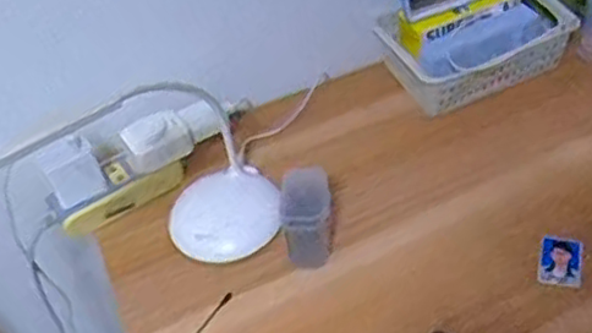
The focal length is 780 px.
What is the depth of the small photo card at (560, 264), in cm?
76.4
